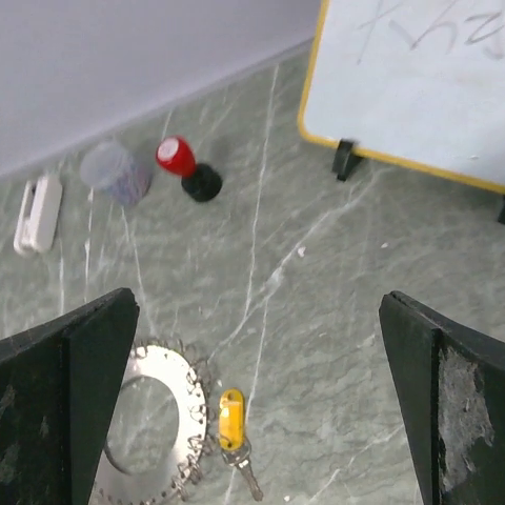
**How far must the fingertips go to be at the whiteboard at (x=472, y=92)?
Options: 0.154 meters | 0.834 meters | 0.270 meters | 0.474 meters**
0.270 meters

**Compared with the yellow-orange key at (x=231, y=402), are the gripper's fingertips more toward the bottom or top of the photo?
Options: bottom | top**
top

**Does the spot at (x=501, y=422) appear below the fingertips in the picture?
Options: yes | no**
yes

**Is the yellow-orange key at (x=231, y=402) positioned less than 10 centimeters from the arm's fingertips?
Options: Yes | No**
No

